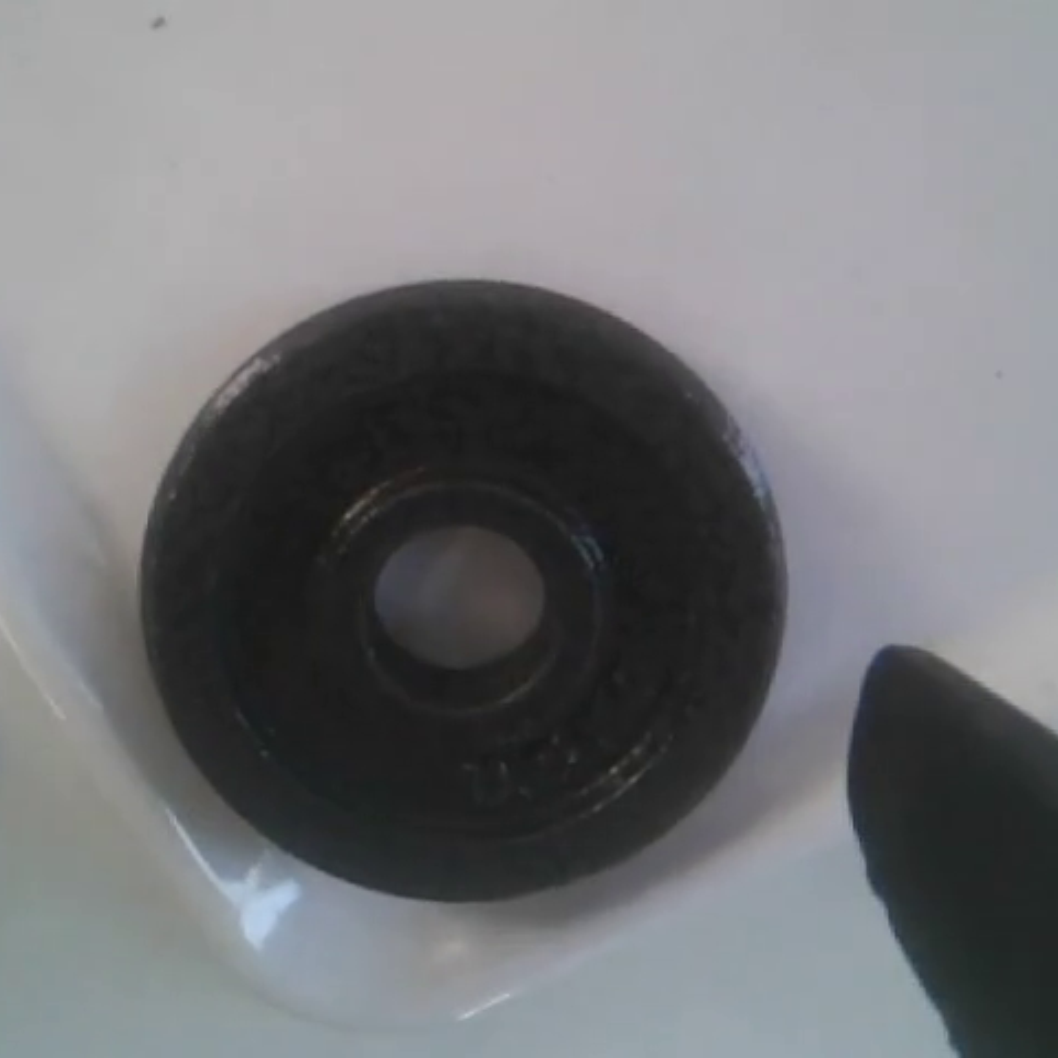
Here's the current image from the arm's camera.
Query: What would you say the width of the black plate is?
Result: 93mm
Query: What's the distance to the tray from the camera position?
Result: 174mm
